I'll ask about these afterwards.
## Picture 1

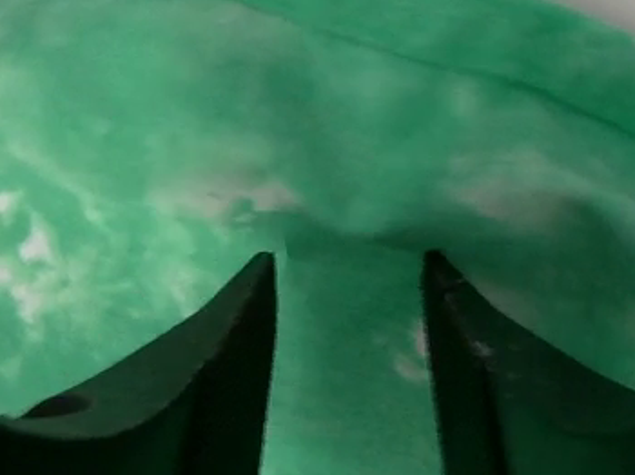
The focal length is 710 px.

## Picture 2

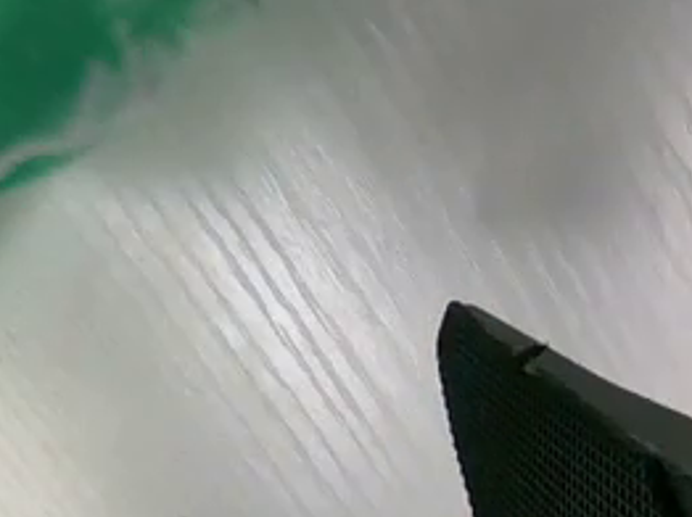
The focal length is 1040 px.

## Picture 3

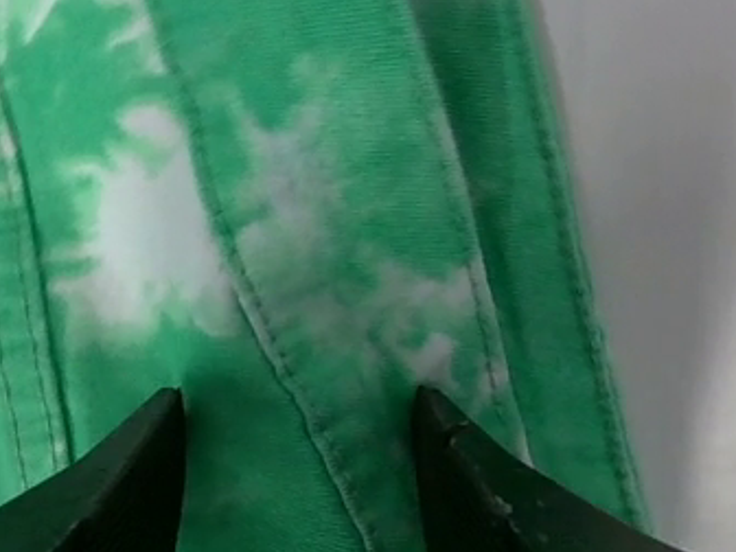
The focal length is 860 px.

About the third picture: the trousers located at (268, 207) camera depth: 13.7 centimeters
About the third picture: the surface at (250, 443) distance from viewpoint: 14.1 centimeters
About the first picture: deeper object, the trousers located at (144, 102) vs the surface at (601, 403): the trousers located at (144, 102)
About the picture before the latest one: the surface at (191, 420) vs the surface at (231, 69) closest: the surface at (231, 69)
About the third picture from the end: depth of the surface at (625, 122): 13.6 centimeters
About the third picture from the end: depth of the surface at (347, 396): 15.0 centimeters
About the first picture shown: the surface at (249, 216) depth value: 14.3 centimeters
